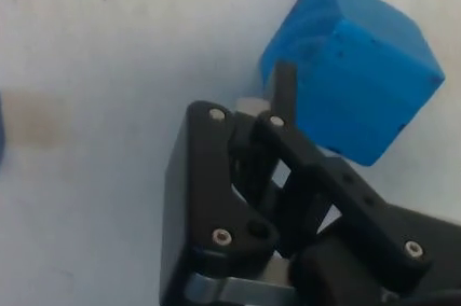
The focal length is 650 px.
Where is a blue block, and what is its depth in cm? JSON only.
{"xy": [366, 63], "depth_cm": 23.5}
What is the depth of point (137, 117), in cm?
29.6
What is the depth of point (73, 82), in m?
0.280
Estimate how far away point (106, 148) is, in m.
0.304
